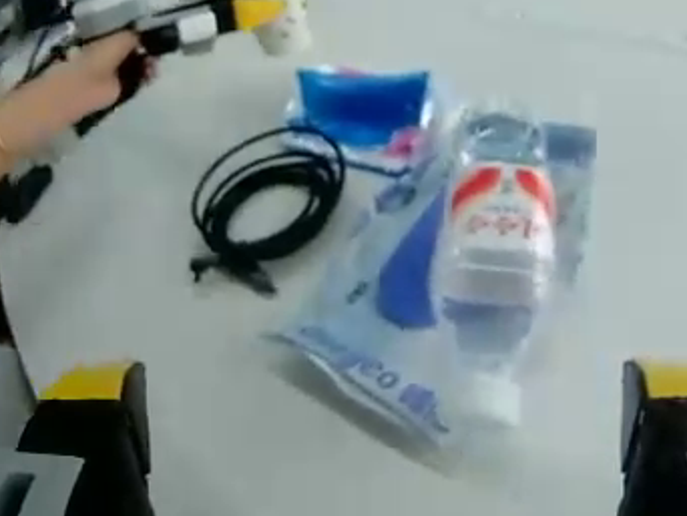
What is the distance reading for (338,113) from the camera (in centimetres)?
33.0

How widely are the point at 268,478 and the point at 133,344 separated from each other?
0.455ft

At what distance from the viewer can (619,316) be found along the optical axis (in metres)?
0.18

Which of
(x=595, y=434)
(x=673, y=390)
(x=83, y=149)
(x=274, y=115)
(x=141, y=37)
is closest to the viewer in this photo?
(x=673, y=390)

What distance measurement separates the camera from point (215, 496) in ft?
0.62

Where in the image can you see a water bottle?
[493, 239]

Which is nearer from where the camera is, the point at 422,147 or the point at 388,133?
the point at 422,147

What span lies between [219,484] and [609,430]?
18.6 centimetres

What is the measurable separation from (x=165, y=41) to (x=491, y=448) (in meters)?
0.35

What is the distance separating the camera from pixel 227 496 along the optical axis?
0.611ft

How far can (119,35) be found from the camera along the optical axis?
0.28 meters

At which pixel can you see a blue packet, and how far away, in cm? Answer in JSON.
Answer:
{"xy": [362, 99], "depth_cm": 31.1}

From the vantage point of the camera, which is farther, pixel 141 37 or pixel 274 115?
pixel 274 115

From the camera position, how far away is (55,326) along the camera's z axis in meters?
0.30

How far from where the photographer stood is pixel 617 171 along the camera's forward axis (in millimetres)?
233

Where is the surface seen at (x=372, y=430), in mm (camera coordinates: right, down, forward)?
(12, 83, 191)

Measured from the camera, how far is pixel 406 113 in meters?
0.30

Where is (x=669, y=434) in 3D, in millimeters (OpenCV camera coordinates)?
(64, 40, 63)

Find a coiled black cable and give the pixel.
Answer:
(268,199)

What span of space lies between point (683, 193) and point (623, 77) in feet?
0.48
